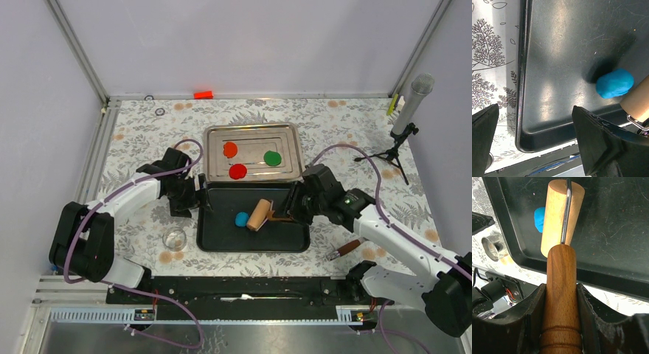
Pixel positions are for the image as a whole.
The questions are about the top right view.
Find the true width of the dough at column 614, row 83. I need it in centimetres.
3.4 cm

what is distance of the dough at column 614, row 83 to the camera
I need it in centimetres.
20.3 cm

